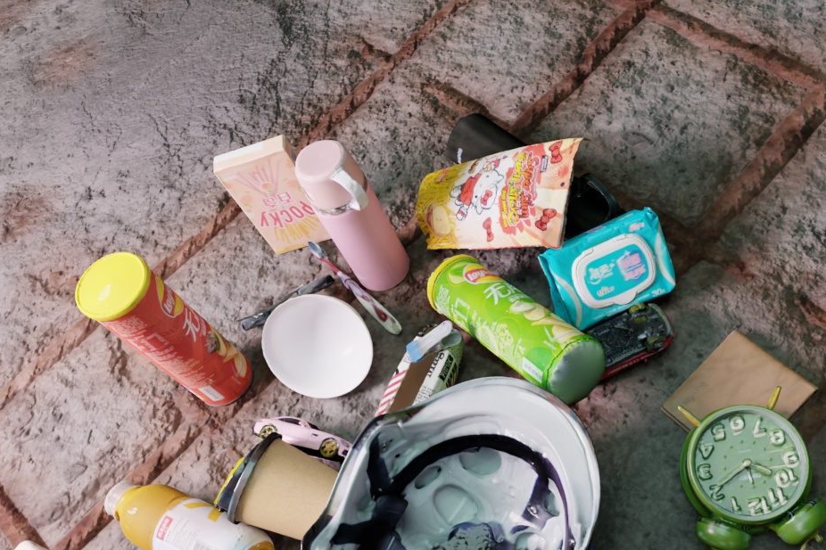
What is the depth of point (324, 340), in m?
0.859
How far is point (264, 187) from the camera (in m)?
0.943
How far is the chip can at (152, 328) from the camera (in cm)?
84.4
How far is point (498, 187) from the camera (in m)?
0.854
